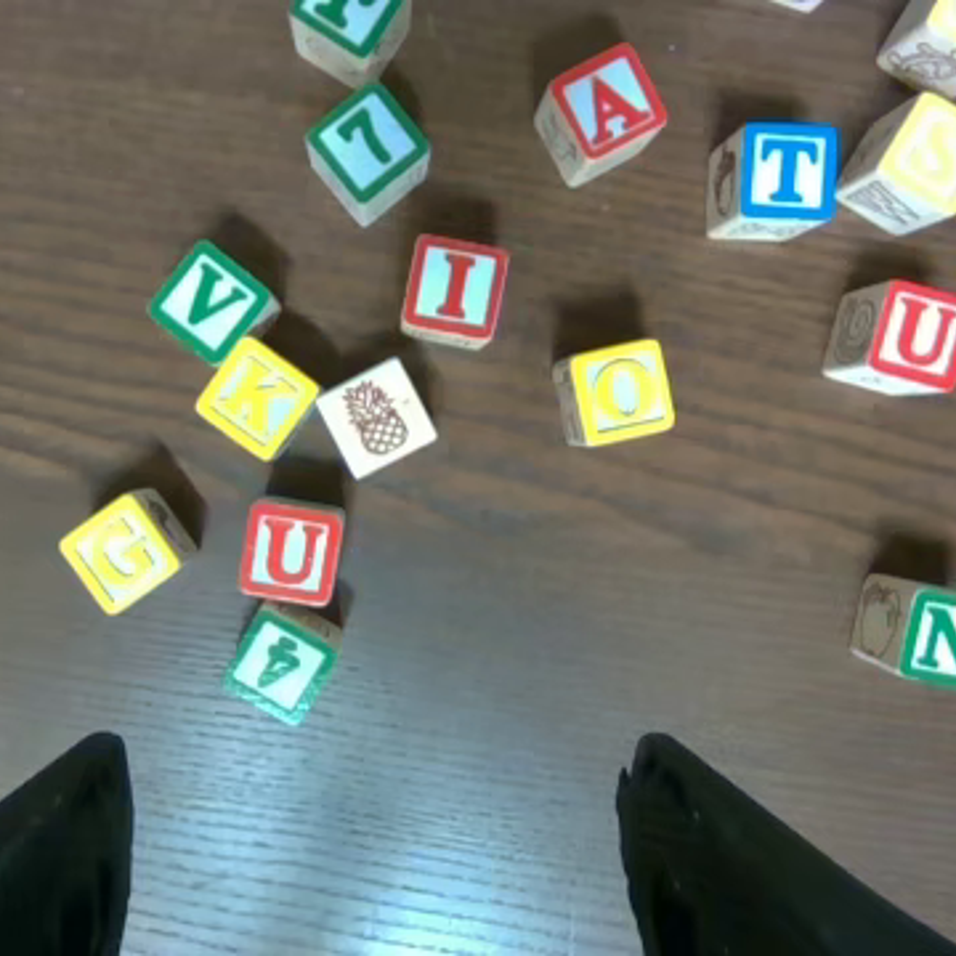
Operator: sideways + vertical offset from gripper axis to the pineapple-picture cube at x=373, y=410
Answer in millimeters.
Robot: 1 mm right and 30 mm down.
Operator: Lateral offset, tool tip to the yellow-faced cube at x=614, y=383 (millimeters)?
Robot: 79 mm right.
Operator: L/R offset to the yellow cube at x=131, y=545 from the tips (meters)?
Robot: 0.077 m left.
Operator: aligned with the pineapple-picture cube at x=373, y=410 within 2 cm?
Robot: No.
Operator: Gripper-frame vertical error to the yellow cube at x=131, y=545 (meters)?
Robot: 0.071 m down.
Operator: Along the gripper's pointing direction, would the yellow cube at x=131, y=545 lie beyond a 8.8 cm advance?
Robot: Yes.
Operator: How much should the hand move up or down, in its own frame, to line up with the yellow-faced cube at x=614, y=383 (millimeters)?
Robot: 22 mm down.
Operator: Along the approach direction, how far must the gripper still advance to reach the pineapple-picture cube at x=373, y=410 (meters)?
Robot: 0.189 m.
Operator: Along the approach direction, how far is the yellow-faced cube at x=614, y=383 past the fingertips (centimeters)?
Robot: 19.2 cm.
